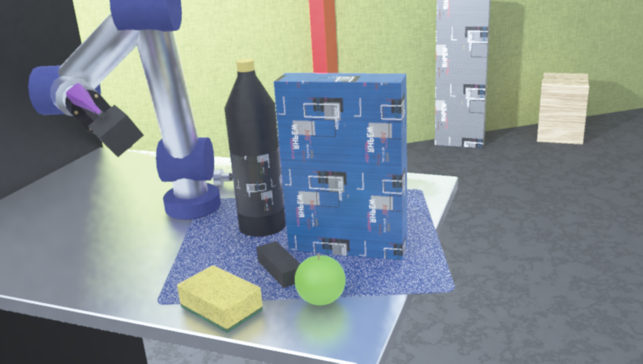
What depth does the camera see the block at (278,263) at? 39.2 inches from the camera.
What's the range from the camera to the bolt at (221,177)? The depth is 53.5 inches.
Who is nearer to the camera, the point at (602,265) or the point at (303,226)? The point at (303,226), I think.
How far does the bottle at (255,154) lie from the point of view of this shot? 42.4 inches or so.
Is the separation between the point at (541,353) and the camera under 35 inches? Reply YES or NO. NO
How far back from the lens is the box at (344,162)? Close to 39.1 inches.
Roughly how much farther back than the point at (223,326) is the point at (243,189)? Depth difference is 9.0 inches.
How far does the point at (76,337) lie from the point of view of this shot? It's roughly 64.5 inches from the lens.
